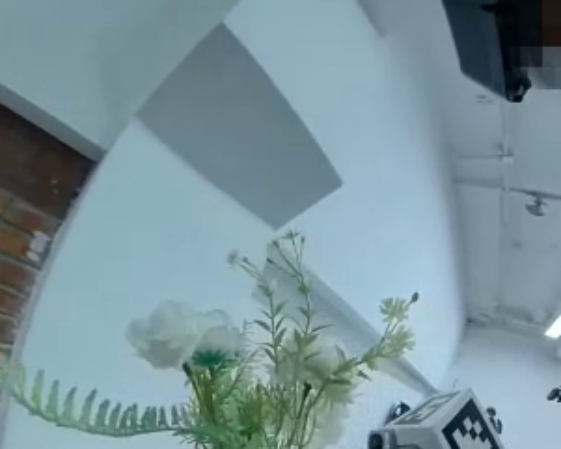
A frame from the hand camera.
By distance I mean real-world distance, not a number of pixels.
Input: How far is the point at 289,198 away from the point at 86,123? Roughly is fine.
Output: A string stretched from the point at 289,198 to the point at 86,123 would measure 44 cm.
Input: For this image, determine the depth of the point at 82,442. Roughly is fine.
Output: The distance between the lens and the point at 82,442 is 35 cm.
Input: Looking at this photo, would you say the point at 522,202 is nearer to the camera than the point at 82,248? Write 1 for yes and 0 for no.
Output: 0
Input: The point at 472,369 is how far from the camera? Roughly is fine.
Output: The picture puts the point at 472,369 at a depth of 324 cm.
